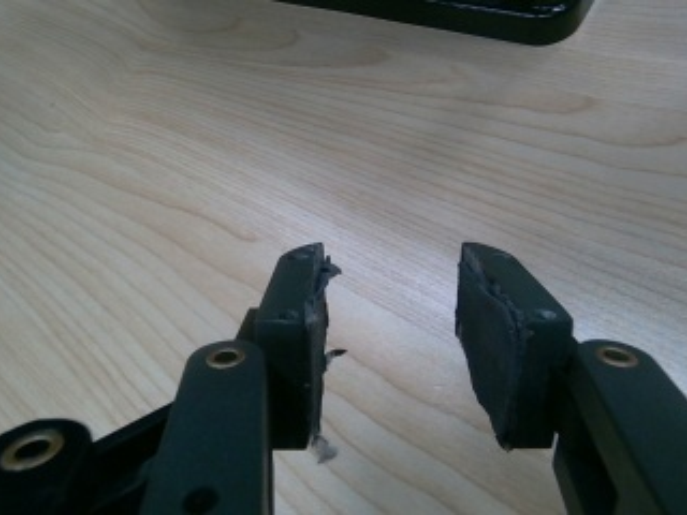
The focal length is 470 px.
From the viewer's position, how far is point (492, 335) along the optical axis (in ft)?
0.26

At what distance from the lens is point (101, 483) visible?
6.1cm

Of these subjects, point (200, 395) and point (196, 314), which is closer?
point (200, 395)

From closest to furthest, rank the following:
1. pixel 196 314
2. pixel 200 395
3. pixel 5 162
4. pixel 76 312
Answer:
pixel 200 395
pixel 196 314
pixel 76 312
pixel 5 162

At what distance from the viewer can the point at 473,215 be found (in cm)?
15.3

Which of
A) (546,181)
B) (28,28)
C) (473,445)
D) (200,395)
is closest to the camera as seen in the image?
(200,395)

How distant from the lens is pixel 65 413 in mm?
179

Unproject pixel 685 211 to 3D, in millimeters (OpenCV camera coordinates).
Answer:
(98, -13, 130)

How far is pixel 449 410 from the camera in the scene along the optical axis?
13.1 cm

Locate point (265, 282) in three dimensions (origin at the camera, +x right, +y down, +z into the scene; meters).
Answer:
(-0.028, 0.009, 0.171)

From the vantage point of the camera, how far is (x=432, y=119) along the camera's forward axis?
0.571 feet

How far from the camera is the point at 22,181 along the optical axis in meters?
0.25

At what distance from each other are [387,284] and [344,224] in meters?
0.03

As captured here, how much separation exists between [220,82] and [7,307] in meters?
0.14

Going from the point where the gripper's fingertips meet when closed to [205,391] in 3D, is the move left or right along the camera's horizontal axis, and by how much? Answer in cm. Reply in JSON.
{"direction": "left", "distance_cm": 3.0}

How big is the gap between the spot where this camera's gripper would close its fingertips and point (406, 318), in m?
0.04

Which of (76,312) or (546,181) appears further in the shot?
(76,312)

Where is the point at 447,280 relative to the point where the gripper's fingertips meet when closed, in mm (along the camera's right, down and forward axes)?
(21, 1, 35)

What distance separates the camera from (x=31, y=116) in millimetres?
275

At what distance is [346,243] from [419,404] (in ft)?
0.20

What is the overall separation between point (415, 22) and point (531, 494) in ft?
0.59

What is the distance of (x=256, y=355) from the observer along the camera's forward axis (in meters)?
0.07

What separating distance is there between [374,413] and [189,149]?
146 millimetres

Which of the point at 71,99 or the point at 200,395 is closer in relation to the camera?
the point at 200,395

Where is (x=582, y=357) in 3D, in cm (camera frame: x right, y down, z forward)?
(3.6, 1.5, 6.8)

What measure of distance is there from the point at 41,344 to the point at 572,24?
0.798 feet

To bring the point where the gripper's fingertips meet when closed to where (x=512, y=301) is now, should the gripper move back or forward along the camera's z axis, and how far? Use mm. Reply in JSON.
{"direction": "back", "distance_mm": 37}
